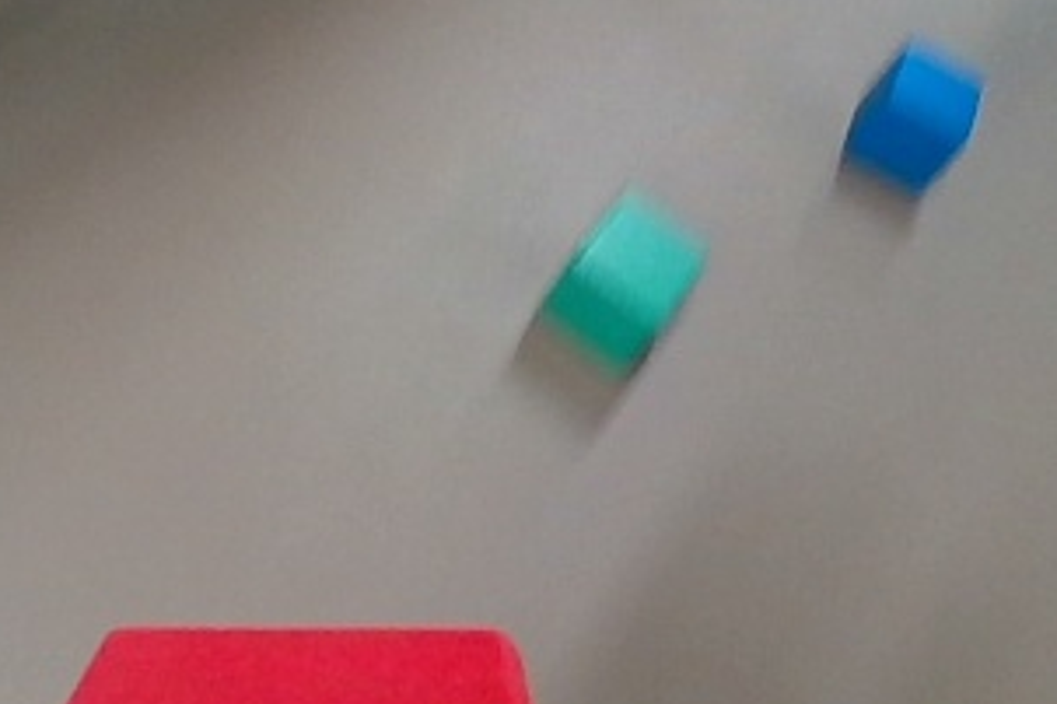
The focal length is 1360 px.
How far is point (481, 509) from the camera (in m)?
0.57
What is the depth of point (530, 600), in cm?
55.4
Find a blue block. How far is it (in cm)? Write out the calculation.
Location: (915, 117)
Edges: (886, 176), (946, 57)
Apparent size = √((946 − 886)² + (176 − 57)²) = 133 px
Actual size ≈ 7.0 cm
Distance from the camera = focal length × actual size ÷ apparent size = 1360 × 7.0 ÷ 133 = 71.6 cm
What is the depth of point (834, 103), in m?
0.78
